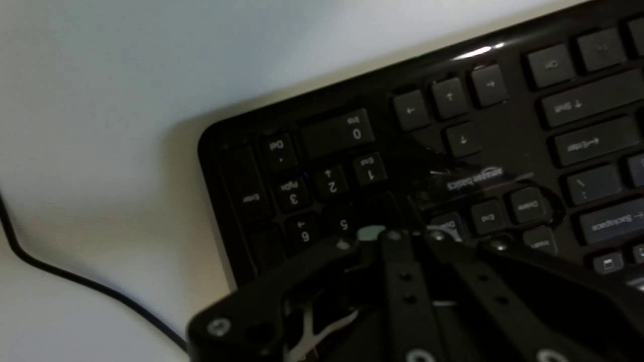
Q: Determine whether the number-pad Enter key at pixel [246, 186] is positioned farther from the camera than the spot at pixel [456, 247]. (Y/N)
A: Y
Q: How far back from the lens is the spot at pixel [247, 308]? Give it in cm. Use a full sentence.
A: Along the camera's viewing axis, the spot at pixel [247, 308] is 9cm out.
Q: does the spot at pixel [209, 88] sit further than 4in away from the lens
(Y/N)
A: Y
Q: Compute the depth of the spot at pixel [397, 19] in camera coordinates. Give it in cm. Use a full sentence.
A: The spot at pixel [397, 19] has a depth from the camera of 19cm.
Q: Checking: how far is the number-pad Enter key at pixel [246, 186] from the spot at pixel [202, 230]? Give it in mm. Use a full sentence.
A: The number-pad Enter key at pixel [246, 186] and the spot at pixel [202, 230] sit about 42mm from each other.
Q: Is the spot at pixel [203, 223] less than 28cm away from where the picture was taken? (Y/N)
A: Y
